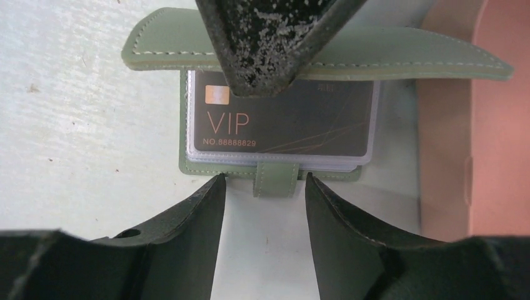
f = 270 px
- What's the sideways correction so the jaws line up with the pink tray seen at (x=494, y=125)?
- right by 14.0 cm
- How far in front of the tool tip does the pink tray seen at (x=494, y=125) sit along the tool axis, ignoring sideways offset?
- 3.3 cm
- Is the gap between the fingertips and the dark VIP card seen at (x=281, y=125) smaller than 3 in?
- yes
